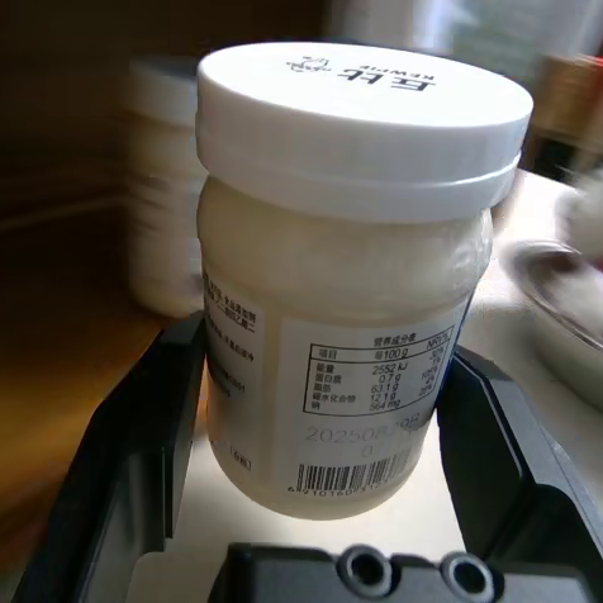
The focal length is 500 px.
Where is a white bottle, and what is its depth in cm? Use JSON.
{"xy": [360, 162], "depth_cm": 6.1}
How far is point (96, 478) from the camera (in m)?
0.07
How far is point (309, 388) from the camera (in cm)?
8.3
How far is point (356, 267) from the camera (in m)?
0.07
